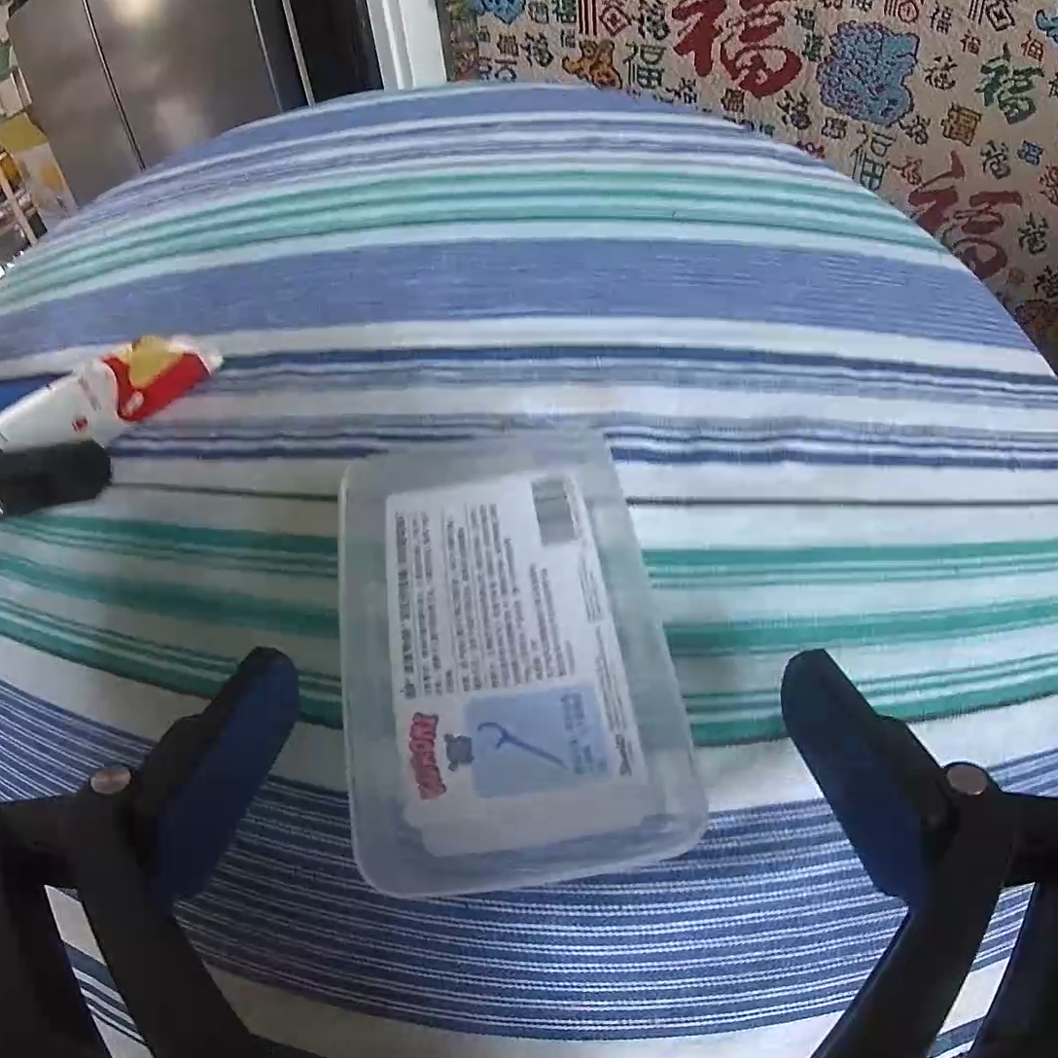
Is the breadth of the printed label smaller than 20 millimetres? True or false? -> false
